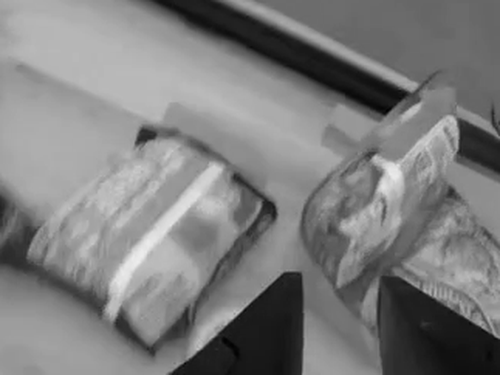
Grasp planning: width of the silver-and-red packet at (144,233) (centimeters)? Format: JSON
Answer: {"estimate_cm": 9.8}
